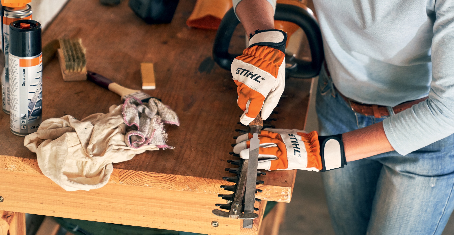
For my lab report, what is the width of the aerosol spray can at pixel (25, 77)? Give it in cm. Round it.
My estimate is 6 cm.
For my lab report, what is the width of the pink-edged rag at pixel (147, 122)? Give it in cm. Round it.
My estimate is 11 cm.
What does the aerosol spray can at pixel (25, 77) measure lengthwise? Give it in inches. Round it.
Approximately 8 in.
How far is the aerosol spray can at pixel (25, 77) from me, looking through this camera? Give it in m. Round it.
Estimated at 1.03 m.
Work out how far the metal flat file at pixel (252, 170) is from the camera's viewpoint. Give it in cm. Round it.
Looks like 104 cm.
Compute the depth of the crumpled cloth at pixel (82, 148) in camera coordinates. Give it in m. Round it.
1.07 m from the camera.
